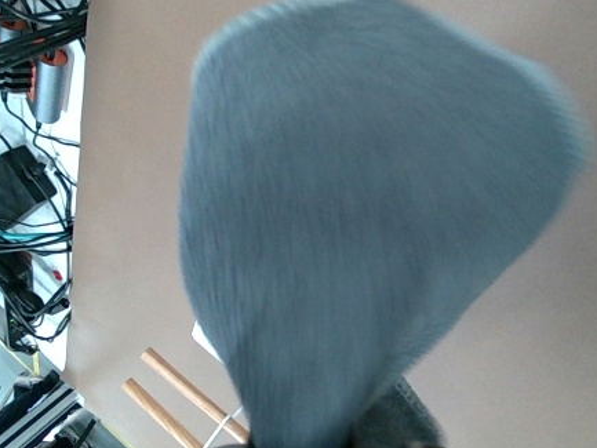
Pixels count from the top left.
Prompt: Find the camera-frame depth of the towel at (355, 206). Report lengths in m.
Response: 0.194 metres

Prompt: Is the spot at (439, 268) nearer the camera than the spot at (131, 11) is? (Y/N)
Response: Y

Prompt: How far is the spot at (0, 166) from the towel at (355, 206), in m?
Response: 0.759 metres

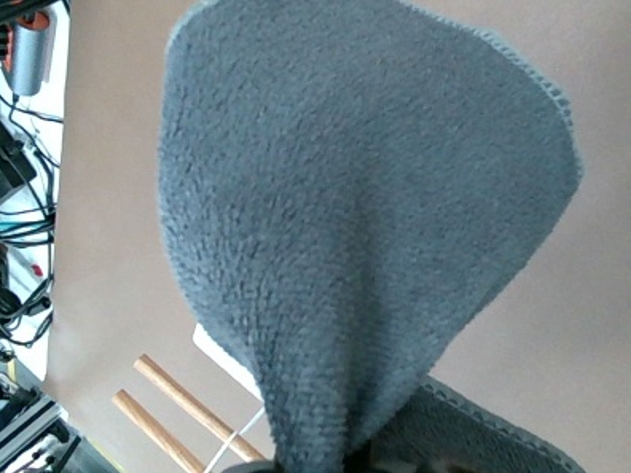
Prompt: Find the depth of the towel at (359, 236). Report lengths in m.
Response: 0.124 metres

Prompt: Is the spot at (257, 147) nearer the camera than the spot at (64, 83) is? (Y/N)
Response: Y

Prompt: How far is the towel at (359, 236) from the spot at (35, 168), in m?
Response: 0.751 metres

